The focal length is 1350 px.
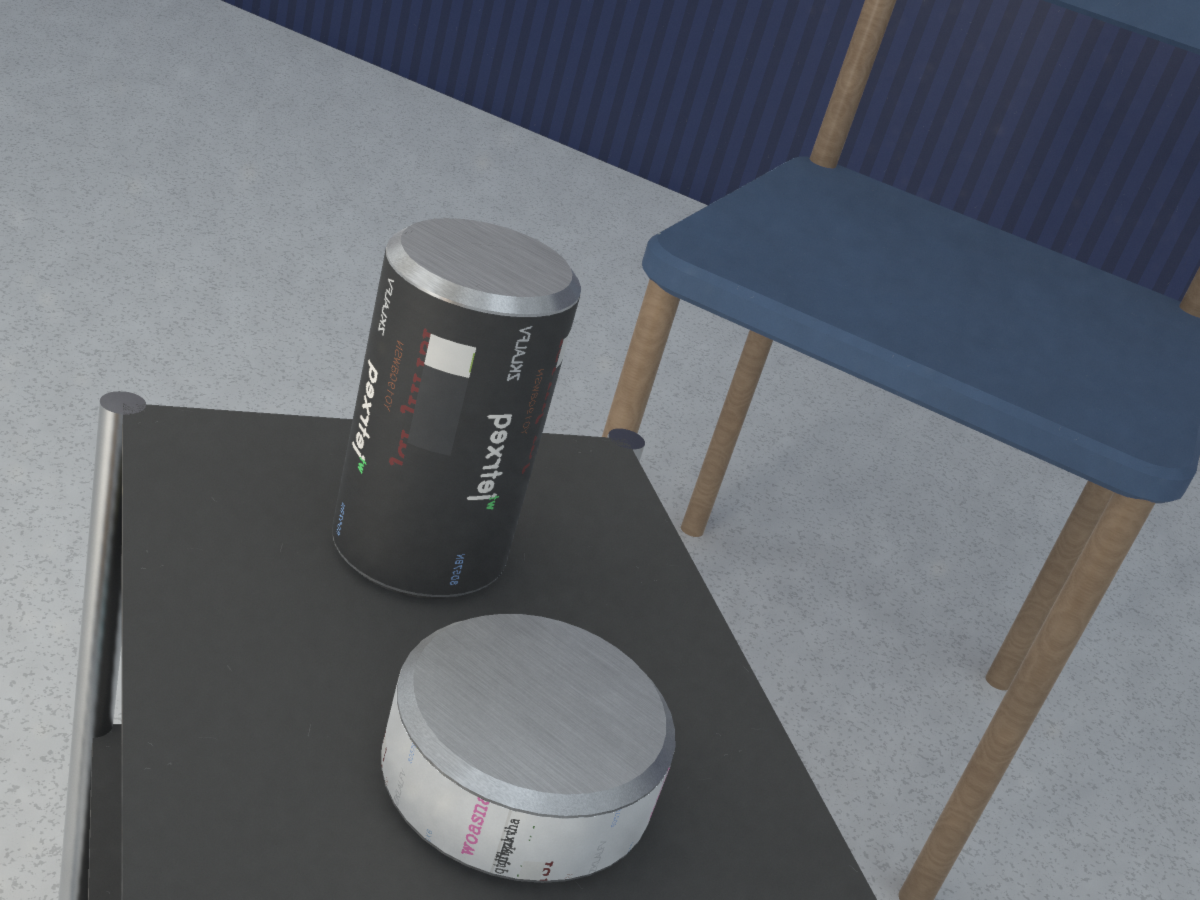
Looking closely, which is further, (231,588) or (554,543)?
(554,543)

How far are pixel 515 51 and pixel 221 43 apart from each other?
0.58 meters

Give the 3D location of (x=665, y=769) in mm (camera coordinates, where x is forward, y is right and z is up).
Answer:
(393, 19, -93)

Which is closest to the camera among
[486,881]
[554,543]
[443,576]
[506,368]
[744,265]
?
[486,881]

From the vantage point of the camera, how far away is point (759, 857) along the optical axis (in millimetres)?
417

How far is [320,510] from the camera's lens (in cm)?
51.2

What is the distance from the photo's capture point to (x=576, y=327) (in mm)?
1976

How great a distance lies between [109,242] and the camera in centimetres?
182.3

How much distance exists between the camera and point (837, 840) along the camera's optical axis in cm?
43.2

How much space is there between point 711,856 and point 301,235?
1717 millimetres

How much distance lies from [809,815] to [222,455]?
260mm

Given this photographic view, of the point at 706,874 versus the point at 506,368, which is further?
the point at 506,368

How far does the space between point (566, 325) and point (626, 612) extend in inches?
4.78

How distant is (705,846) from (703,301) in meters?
0.66

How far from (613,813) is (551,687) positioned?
4.6 centimetres

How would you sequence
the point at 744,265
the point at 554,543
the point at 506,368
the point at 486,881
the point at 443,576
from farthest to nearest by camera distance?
the point at 744,265
the point at 554,543
the point at 443,576
the point at 506,368
the point at 486,881

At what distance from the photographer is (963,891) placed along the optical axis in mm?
1191

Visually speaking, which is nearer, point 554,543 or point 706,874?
point 706,874

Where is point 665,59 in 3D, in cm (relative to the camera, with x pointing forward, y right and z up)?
(252.8, 12.3, 73.2)

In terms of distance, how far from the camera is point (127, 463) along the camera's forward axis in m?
0.51

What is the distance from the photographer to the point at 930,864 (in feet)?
3.71

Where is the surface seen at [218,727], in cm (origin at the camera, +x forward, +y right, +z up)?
(40.5, -11.5, -8.3)

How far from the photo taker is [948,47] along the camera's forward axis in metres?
2.30
